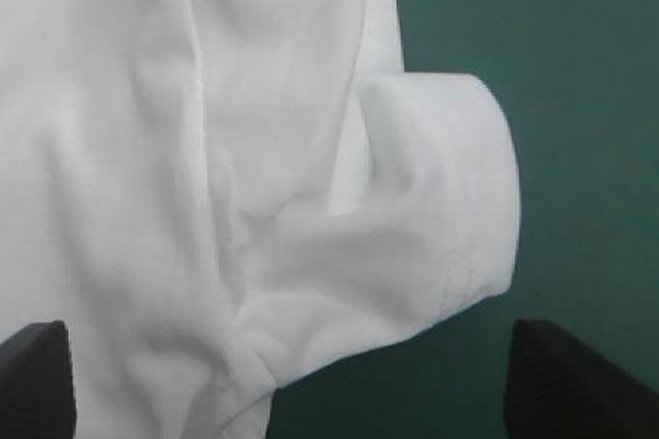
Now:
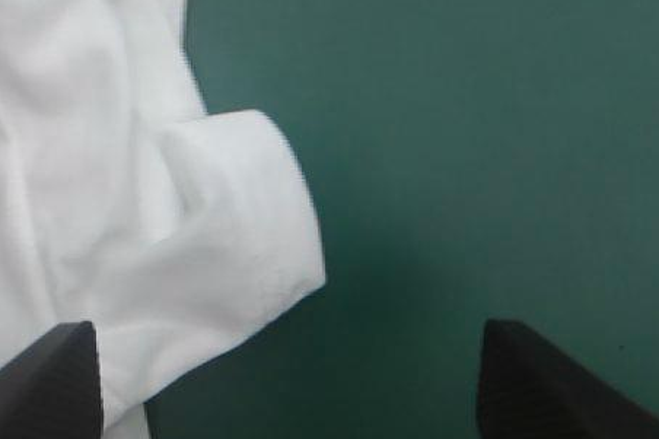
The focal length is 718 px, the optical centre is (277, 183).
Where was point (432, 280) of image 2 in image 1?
[618, 302]
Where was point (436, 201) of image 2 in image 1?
[647, 216]
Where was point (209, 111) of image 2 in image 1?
[406, 59]
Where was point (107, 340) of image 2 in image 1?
[263, 307]
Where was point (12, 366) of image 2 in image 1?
on the gripper
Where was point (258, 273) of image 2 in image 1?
[448, 268]
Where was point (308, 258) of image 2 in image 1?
[501, 261]
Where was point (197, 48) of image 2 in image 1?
out of view
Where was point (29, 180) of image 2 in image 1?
[212, 110]
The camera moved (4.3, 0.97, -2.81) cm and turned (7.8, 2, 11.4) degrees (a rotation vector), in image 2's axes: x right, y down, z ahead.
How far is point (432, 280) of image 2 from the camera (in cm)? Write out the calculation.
In image 1: (618, 302)
Lens distortion: small
Corrected for the turn = (618, 302) rotated by (-7.8, -2, -11.4) degrees = (623, 333)
Parallax in x = 623 - 432 = 191 px
Pixels from centre = 623 - 277 = 346 px
Depth = (focal length * move right - pixels from centre * move ahead) / parallax = (718 * 4.3 - 346 * (-2.81)) / 191 = (3087.4 - (-972.26)) / 191 = 4059.66 / 191 = 21.3 cm
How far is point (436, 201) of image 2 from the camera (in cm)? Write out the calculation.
In image 1: (647, 216)
Lens distortion: small
Corrected for the turn = (647, 216) rotated by (-7.8, -2, -11.4) degrees = (628, 242)
Parallax in x = 628 - 436 = 192 px
Pixels from centre = 628 - 277 = 351 px
Depth = (focal length * move right - pixels from centre * move ahead) / parallax = (718 * 4.3 - 351 * (-2.81)) / 192 = (3087.4 - (-986.31)) / 192 = 4073.71 / 192 = 21.2 cm
